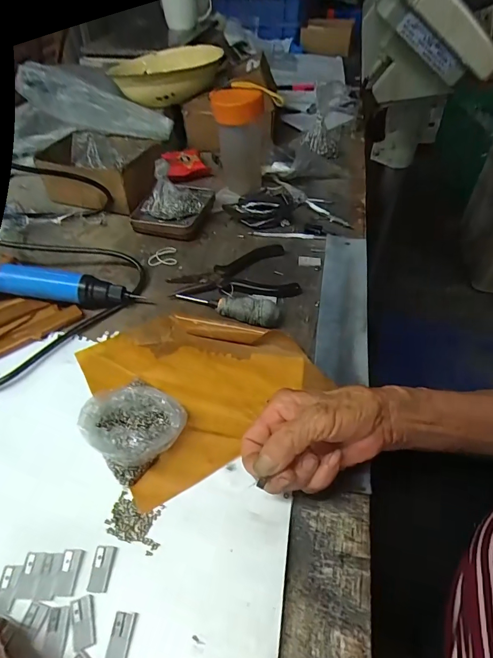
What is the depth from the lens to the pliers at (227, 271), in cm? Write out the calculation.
Opposite edges: (173, 294), (300, 294)
True size parallel to the image plane ~ 15.7 cm
Size in pixels = 300 - 173 = 127 px
Focal length ~ 390 px
Depth = focal length * true size / size in pixels = 390 * 15.7 / 127 = 48.2 cm
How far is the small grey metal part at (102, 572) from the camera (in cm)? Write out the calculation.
Opposite edges: (108, 546), (96, 593)
True size parallel to the image plane ~ 3.5 cm
Size in pixels = sqrt((108 - 96)**2 + (593 - 546)**2) = 49 px
Depth = focal length * true size / size in pixels = 390 * 3.5 / 49 = 27.9 cm
